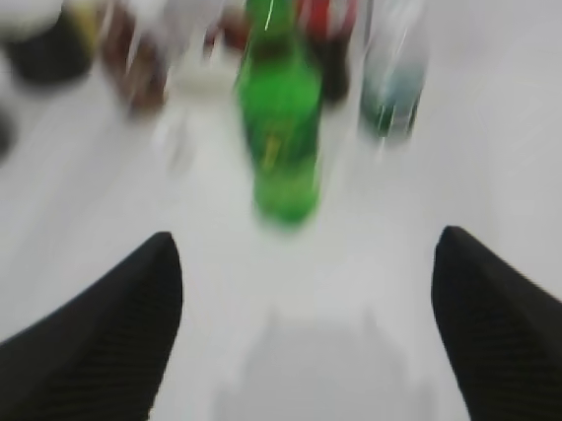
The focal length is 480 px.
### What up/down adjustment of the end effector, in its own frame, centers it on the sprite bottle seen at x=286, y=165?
0.084 metres down

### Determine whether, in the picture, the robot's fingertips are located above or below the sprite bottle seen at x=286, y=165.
below

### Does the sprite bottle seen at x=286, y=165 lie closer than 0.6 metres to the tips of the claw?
yep

